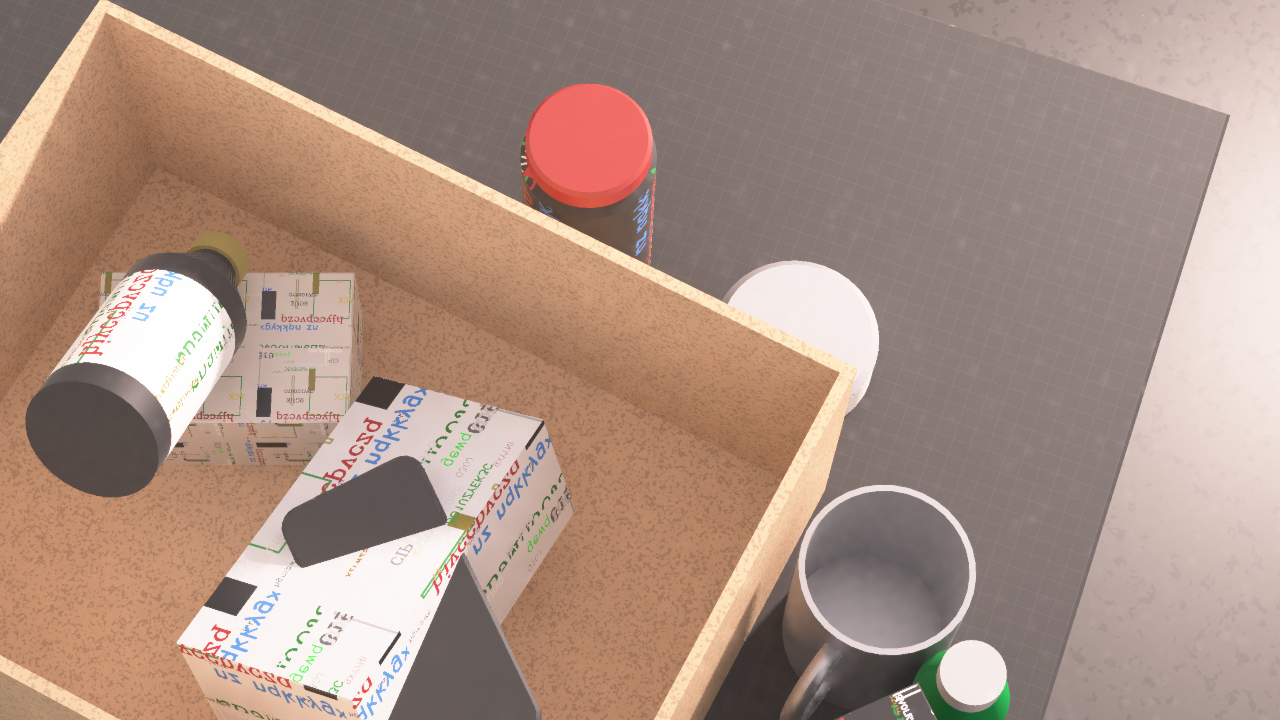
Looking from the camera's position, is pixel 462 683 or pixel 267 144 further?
pixel 267 144

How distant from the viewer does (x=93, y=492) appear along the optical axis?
1202 mm

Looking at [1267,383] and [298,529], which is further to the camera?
[1267,383]

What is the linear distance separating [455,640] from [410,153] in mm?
226

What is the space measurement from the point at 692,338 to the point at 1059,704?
2.673 feet

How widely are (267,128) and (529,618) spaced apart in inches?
10.81

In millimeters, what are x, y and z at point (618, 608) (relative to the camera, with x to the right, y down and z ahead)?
(-11, 124, 1323)

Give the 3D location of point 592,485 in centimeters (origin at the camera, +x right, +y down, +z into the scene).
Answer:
(-2.4, 6.4, 134.7)

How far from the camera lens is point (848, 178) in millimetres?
1418

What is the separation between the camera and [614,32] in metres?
1.448

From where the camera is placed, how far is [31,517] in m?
1.334

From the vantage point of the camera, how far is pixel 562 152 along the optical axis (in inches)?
49.38

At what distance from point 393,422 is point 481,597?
0.114m

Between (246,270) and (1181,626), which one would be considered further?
(1181,626)

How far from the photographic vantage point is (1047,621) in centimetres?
132.9

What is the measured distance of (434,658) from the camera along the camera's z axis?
1196 mm

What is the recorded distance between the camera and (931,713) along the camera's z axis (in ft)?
3.635
